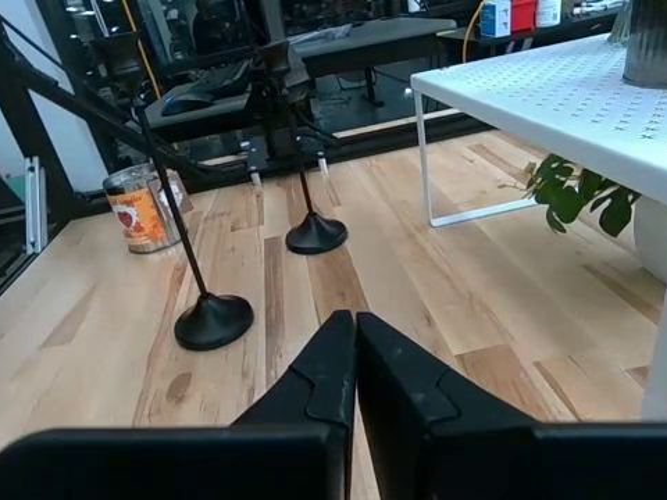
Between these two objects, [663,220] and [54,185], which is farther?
[54,185]

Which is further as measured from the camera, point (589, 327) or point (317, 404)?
point (589, 327)

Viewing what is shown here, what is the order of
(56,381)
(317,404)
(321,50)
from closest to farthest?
(317,404), (56,381), (321,50)

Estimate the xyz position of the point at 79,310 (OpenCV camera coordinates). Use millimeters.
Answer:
(-264, 63, 455)

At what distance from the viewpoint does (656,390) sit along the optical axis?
19.9 centimetres

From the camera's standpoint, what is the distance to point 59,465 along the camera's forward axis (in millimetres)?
34

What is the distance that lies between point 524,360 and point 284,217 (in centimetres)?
35.0

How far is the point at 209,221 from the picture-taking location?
60.3 centimetres

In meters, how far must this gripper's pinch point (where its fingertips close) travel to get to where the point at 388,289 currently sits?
0.298

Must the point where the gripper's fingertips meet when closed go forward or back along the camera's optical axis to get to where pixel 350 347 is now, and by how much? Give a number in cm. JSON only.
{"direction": "back", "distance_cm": 2.6}

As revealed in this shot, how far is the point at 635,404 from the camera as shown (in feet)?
0.872

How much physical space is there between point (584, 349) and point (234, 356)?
0.254m

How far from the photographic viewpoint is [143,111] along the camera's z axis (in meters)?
0.311

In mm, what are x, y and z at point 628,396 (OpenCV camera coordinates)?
(174, 87, 271)

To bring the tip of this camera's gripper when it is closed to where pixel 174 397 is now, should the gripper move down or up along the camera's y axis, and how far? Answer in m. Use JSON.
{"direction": "down", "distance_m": 0.091}

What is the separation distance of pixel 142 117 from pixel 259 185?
0.380m

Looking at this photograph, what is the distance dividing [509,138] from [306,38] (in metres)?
0.850

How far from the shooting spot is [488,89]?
12.46 inches

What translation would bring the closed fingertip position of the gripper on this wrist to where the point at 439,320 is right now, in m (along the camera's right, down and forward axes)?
(0.077, 0.036, 0.248)

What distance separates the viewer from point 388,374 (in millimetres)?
74

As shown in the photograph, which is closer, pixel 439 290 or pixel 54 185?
pixel 439 290

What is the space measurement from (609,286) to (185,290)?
0.382 m

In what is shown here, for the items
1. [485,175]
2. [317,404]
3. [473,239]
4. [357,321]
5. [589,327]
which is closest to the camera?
[317,404]

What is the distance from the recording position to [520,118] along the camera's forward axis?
0.832 feet

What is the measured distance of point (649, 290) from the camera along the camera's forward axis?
0.348 m

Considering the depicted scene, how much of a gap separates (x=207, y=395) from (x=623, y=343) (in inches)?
11.40

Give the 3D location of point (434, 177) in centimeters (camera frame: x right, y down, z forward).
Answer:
(13.4, -9.7, 60.9)
